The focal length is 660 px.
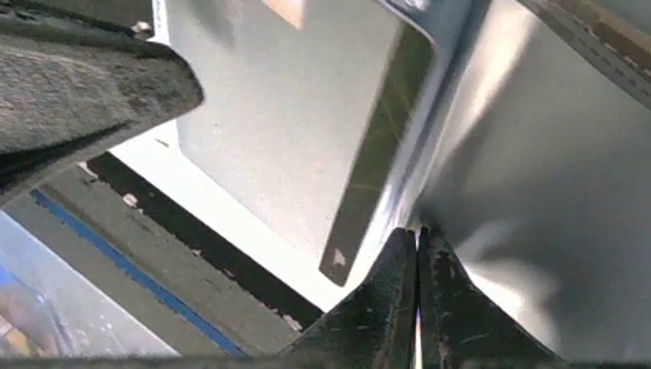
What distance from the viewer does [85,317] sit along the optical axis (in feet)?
1.439

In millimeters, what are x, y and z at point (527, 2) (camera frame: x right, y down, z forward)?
(28, -26, 89)

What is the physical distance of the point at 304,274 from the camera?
0.207 metres

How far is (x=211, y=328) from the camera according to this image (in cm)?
29.0

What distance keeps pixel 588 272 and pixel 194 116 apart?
0.333ft

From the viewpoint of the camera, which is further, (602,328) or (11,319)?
(11,319)

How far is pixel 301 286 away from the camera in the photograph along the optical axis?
0.213 m

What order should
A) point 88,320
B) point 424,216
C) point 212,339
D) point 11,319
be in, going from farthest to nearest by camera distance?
point 11,319, point 88,320, point 212,339, point 424,216

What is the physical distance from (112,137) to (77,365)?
0.285 ft

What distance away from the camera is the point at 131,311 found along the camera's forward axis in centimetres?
34.5

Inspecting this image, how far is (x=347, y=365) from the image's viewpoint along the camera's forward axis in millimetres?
77

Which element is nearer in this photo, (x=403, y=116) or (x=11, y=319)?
(x=403, y=116)

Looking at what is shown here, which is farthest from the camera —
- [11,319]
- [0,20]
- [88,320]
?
[11,319]

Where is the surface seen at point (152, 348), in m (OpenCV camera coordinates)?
(-0.092, 0.088, 0.377)

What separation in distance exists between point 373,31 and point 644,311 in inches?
2.66

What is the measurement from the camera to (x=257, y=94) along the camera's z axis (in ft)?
0.466

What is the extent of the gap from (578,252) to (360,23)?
5.5 cm

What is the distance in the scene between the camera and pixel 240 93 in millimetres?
145

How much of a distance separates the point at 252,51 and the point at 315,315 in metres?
0.113

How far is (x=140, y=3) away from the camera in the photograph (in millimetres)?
132

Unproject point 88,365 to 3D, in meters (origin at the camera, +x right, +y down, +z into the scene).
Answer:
(-0.012, 0.010, 0.037)

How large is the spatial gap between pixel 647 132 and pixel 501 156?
0.027 meters

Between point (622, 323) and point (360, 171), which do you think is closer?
point (622, 323)
